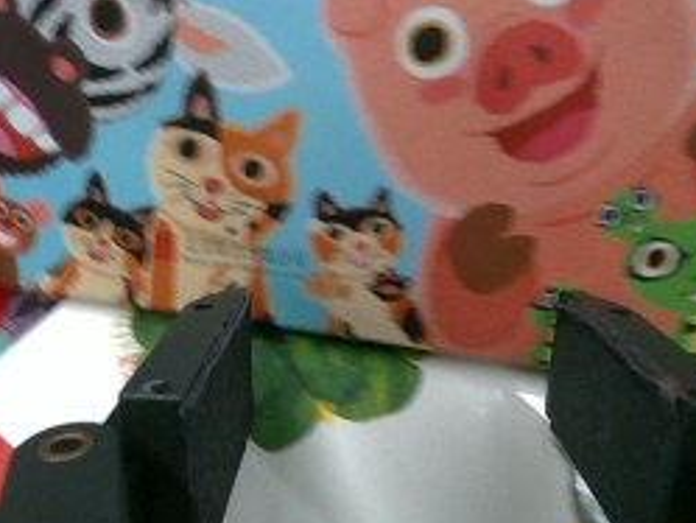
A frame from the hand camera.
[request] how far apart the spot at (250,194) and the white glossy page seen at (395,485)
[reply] 5 centimeters
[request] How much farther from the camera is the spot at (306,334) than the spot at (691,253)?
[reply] 2 centimeters
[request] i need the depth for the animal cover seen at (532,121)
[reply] 9 centimeters
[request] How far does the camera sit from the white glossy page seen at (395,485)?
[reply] 10 centimeters
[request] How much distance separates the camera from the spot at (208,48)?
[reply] 9 centimeters
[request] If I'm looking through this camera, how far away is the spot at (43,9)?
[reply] 10 centimeters
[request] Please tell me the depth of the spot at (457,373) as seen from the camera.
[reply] 11 centimeters
